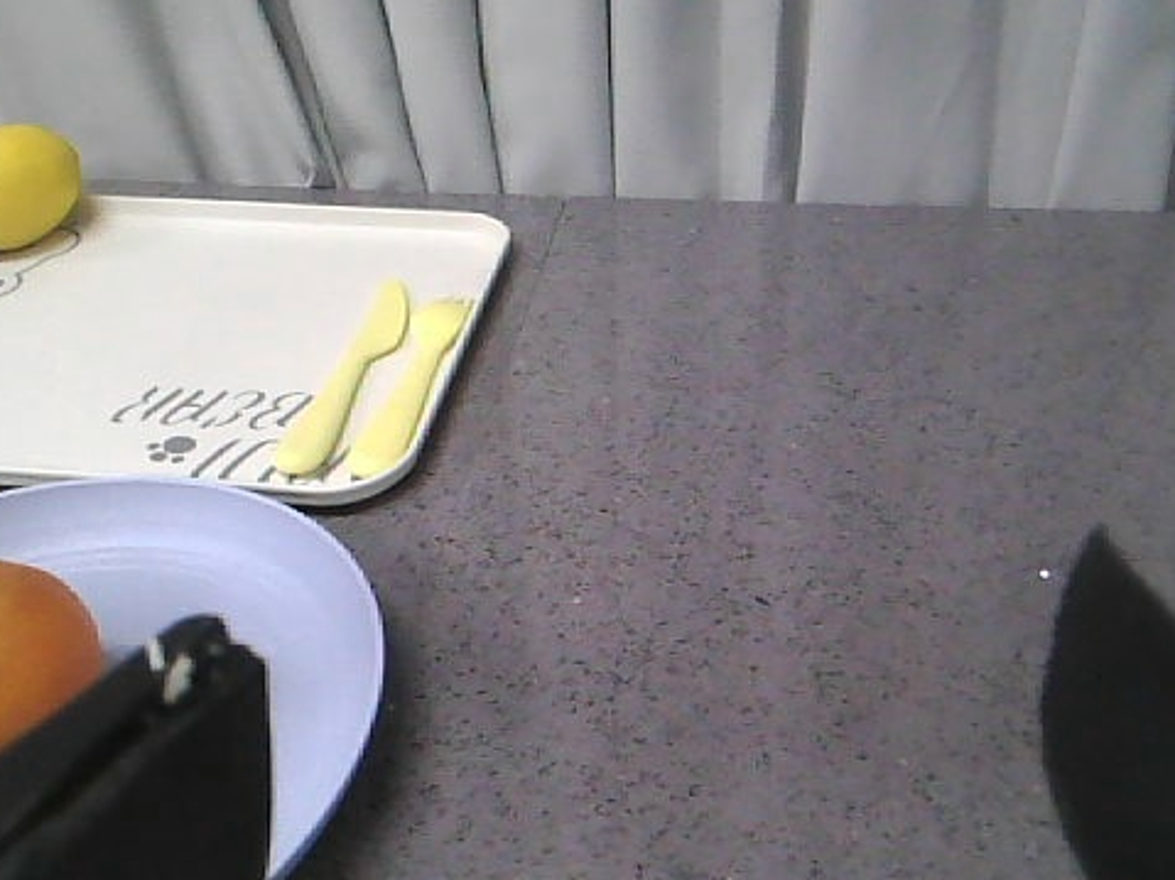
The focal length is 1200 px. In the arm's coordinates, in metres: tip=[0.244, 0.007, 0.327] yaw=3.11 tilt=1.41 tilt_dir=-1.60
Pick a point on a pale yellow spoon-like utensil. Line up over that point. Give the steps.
Pale yellow spoon-like utensil: pixel (312, 437)
Where the gripper would land: below the picture
Offset right in the picture: about -0.146 m
Offset up in the picture: about 0.347 m
Picture right, in the arm's axes = (cos(yaw), sin(yaw)) = (cos(3.11), sin(3.11)) = (-1.000, 0.032)
Picture up, in the arm's axes = (-sin(yaw), cos(yaw)) = (-0.032, -1.000)
Move = offset right * picture right + offset up * picture up = -0.146 * (-1.000, 0.032) + 0.347 * (-0.032, -1.000) = (0.135, -0.352) m
Target = tip + move = (0.244, 0.007) + (0.135, -0.352) = (0.379, -0.345) m
Length of the move = sqrt(0.135^2 + (-0.352)^2) = 0.377 m
Lined up to begin with (within 0.02 m)? 0.377 >= 0.02, so no
